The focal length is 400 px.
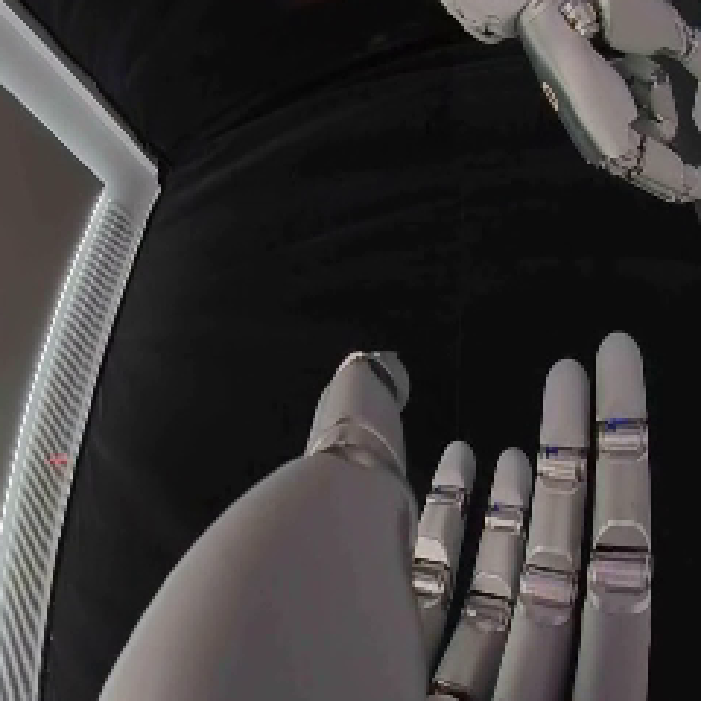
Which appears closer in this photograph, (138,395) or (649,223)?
(649,223)

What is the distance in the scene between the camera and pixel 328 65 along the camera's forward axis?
1.249 metres

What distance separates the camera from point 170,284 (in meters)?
1.228

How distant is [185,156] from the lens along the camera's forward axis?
1635 millimetres

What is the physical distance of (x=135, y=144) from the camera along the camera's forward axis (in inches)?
63.51

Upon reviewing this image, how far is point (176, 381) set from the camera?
101.3 cm

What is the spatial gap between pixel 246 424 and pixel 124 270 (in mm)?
993

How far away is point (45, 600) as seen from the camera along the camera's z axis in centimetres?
93.4

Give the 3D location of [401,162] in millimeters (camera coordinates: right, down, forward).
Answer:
(119, -361, 935)

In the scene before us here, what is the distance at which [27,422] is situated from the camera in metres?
1.070

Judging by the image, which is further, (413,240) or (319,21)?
(319,21)

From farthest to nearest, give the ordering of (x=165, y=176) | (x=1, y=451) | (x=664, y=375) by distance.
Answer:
(x=165, y=176) > (x=1, y=451) > (x=664, y=375)

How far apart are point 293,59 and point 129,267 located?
865 mm

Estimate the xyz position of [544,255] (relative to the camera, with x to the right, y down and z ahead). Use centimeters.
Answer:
(33.9, -14.7, 67.0)

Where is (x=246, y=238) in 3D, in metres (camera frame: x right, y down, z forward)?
(-0.284, -0.258, 1.106)

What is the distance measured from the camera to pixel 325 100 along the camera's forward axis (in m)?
1.225

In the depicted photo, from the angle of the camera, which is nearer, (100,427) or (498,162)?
(498,162)

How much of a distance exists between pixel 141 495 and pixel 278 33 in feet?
3.946

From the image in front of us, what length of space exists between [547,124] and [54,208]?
1580 mm

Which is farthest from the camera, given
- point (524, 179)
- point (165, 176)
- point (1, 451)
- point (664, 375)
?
point (165, 176)

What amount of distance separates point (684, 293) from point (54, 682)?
67.42 inches

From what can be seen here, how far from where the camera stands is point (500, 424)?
1.916ft

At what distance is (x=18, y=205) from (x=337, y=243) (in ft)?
3.896
